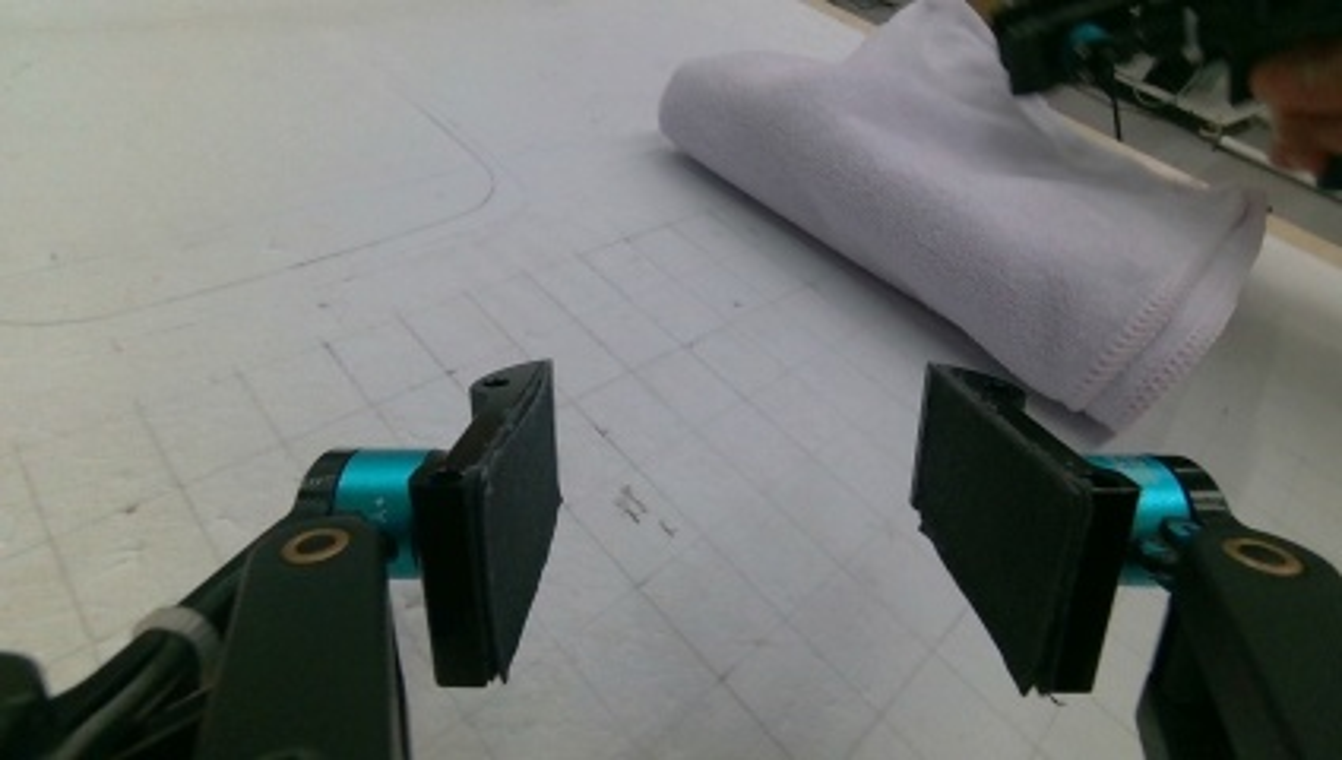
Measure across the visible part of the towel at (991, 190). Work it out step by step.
Actual span ≈ 16.3 cm
Opposite edges: (781, 54), (1214, 335)
Span in the image = sqrt((1214 - 781)^2 + (335 - 54)^2) = 516 px
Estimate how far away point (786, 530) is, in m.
0.156
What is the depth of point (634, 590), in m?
0.138
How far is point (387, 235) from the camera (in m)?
0.202
